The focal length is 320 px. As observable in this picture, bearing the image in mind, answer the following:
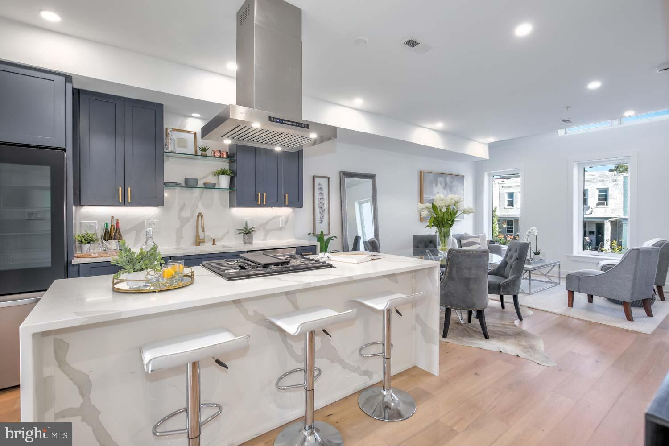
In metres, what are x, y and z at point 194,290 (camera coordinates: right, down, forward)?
(-0.67, 0.32, 1.53)

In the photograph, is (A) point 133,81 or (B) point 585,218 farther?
(B) point 585,218

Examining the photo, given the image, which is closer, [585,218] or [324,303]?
[324,303]

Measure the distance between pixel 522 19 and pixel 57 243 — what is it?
3.97 m

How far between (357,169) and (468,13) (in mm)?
3136

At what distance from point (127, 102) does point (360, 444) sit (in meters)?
3.50

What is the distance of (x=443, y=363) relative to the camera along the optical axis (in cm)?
273

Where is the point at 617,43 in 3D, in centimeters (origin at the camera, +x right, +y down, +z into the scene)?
(242, -153, 272)

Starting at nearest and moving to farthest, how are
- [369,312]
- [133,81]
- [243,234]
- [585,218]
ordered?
[369,312]
[133,81]
[243,234]
[585,218]

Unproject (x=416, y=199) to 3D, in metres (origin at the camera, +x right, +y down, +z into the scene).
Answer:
(1.60, -0.46, 6.22)

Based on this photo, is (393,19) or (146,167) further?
(146,167)

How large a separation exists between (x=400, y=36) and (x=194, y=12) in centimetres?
159

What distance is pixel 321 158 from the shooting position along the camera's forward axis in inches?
194

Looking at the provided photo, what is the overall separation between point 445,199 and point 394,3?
1.92 metres

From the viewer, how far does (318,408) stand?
212 cm

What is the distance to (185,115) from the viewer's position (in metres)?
3.70

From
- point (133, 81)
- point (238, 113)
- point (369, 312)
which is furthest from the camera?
point (133, 81)

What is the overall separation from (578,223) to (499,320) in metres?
3.70

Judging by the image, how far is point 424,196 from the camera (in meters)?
6.32

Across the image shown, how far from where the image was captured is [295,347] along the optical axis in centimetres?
200

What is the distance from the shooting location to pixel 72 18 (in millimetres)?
2367

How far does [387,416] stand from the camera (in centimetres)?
203

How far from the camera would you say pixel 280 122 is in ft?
6.86
